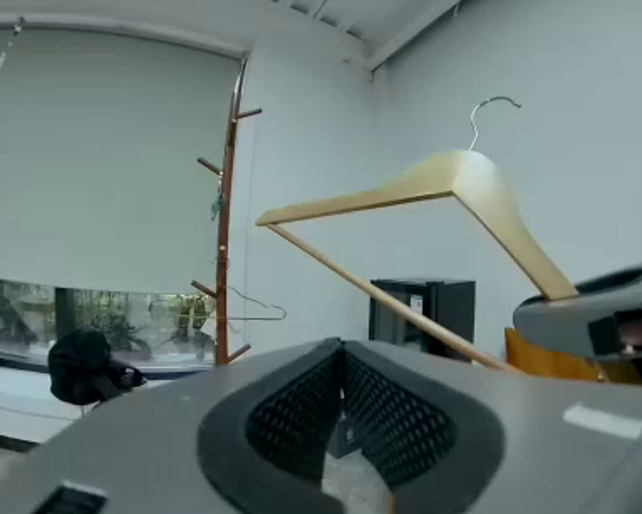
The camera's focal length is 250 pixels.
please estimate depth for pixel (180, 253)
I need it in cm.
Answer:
It's 137.0 centimetres away.
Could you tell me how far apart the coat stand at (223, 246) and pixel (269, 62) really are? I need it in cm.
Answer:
Estimated: 136.8 centimetres.
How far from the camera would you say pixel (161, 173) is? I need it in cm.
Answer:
It's roughly 129.2 centimetres from the lens.
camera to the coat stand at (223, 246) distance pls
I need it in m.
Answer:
About 0.771 metres.
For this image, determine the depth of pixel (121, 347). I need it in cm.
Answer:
The depth is 131.7 centimetres.
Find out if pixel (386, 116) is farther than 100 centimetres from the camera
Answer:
Yes
